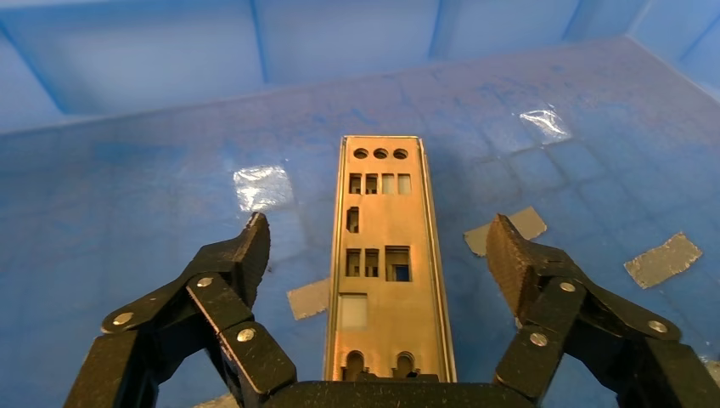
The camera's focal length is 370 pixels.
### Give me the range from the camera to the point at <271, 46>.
0.260 m

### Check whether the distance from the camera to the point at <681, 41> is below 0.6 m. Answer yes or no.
Yes

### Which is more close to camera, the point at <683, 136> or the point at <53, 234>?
The point at <53, 234>

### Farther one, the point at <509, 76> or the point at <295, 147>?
The point at <509, 76>

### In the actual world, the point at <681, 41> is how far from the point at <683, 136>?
0.104 m

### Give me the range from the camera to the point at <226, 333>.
0.089 m

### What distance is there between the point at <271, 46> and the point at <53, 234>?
0.179 m

